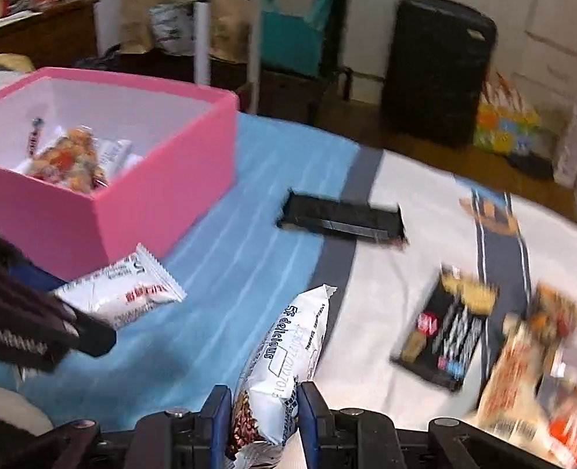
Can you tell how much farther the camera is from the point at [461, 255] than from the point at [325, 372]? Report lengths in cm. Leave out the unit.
11.1
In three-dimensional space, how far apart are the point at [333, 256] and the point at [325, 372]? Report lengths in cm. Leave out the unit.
12.2
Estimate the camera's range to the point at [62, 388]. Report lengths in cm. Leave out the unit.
25.9
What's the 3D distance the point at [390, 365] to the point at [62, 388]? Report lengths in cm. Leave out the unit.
23.7
